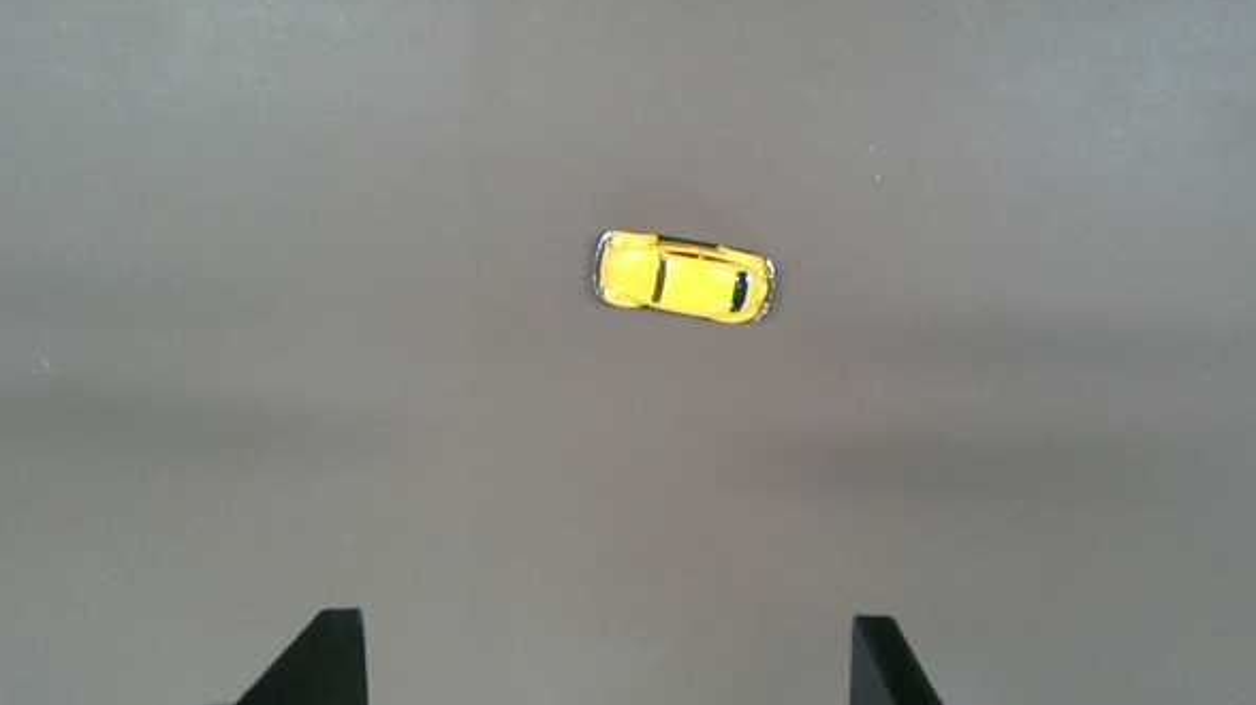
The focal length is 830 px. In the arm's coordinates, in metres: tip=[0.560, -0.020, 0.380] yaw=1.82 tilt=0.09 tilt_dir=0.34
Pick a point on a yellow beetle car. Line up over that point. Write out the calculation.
Yellow beetle car: pixel (644, 270)
Spot straight below the gripper: (641, 307)
Error right in the picture ≈ 0.002 m
Error up in the picture ≈ 0.024 m
Picture right, in the arm's axes = (cos(yaw), sin(yaw)) = (cos(1.82), sin(1.82)) = (-0.247, 0.969)
Picture up, in the arm's axes = (-sin(yaw), cos(yaw)) = (-0.969, -0.247)
Move = error right * picture right + error up * picture up = 0.002 * (-0.247, 0.969) + 0.024 * (-0.969, -0.247) = (-0.024, -0.004) m
Goal = tip + move = (0.560, -0.020) + (-0.024, -0.004) = (0.536, -0.024) m
Length of the move = sqrt((-0.024)^2 + (-0.004)^2) = 0.024 m
Lined up before moving (within 0.02 m)? 0.024 >= 0.02, so no
